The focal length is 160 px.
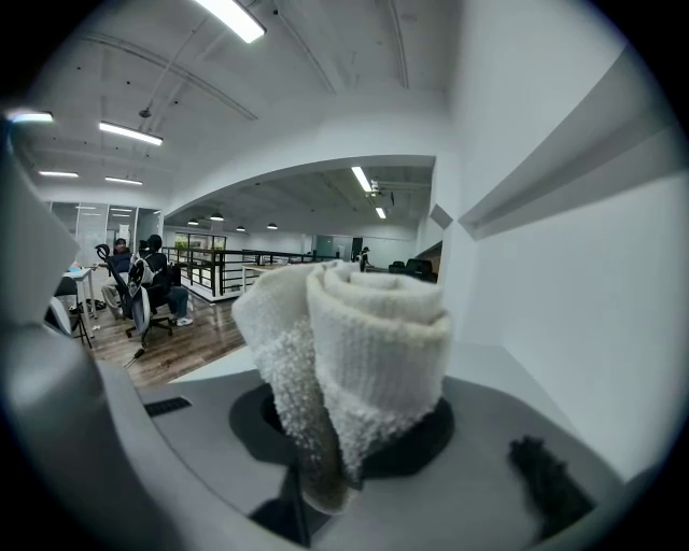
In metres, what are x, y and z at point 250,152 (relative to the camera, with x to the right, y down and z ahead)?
(-1.581, -2.060, 2.020)

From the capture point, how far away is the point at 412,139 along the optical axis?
1.257 m

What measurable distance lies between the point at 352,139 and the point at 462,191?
128.0cm

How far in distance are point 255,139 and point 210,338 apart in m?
3.058

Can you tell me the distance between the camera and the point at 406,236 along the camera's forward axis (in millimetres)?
5283

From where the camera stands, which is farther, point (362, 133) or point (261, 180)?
point (261, 180)

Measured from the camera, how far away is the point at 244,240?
5528mm

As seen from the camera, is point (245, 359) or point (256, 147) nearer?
point (245, 359)

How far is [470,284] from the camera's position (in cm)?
108.8

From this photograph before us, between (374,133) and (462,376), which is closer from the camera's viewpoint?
(462,376)

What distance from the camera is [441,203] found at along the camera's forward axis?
1.170 metres

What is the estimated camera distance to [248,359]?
1.342 ft

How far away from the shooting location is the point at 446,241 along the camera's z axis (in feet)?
4.473

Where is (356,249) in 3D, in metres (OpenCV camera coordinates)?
(0.372, -1.077, 5.973)

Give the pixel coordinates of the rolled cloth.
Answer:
(360, 355)

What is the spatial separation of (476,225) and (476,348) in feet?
3.199

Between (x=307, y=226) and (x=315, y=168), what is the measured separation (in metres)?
4.252

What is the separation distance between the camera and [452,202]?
113.2 centimetres
